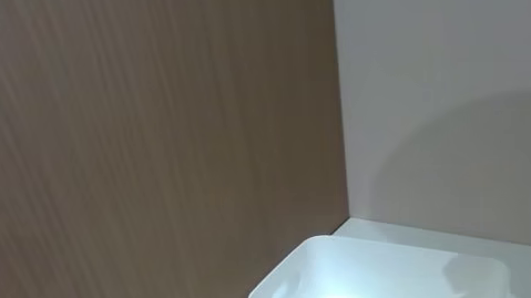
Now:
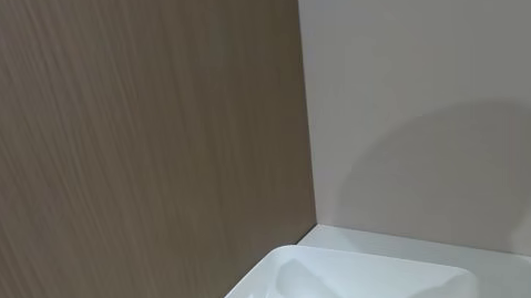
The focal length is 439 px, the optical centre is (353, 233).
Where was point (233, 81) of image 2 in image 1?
[270, 74]
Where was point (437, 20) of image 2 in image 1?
[472, 10]
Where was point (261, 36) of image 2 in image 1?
[297, 30]
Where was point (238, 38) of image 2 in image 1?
[275, 32]
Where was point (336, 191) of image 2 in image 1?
[369, 183]
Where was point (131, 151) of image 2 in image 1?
[174, 141]
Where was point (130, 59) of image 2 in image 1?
[173, 53]
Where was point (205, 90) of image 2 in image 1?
[243, 83]
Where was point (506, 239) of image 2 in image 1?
out of view
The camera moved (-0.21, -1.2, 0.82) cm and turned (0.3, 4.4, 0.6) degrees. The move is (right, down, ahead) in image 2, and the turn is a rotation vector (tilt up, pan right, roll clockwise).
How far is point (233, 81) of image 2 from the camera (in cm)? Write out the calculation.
Match in image 1: (270, 74)
Lens distortion: small
Without the rotation = (270, 74) rotated by (-0.3, -4.4, -0.6) degrees = (233, 75)
Parallax in y = 75 - 81 = -6 px, too small to triangulate
Depth by eye ≈ 64.9 cm
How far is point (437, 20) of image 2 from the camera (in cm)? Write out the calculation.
Match in image 1: (472, 10)
Lens distortion: small
Without the rotation = (472, 10) rotated by (-0.3, -4.4, -0.6) degrees = (434, 16)
Parallax in y = 16 - 20 = -4 px, too small to triangulate
Depth by eye ≈ 70.0 cm
